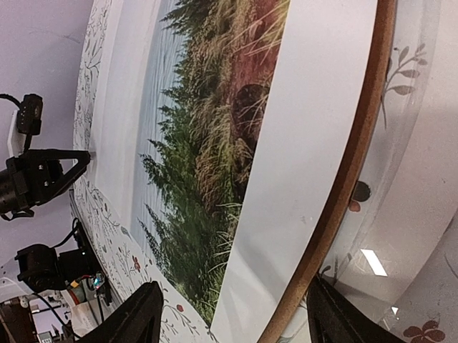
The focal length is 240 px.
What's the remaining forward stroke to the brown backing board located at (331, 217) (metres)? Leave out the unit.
0.007
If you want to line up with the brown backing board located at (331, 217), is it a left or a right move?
right
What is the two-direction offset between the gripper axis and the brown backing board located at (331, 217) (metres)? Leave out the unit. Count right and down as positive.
[0.037, -0.035]
